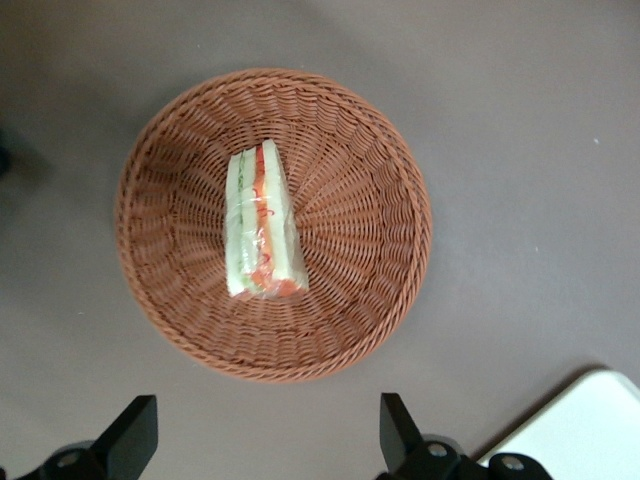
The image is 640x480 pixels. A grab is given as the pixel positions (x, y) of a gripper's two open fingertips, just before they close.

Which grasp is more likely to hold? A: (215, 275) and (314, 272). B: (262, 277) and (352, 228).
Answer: A

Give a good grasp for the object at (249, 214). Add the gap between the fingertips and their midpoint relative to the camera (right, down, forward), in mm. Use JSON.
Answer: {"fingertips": [[206, 262], [313, 245]], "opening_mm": 88, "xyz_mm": [-51, 7, 312]}

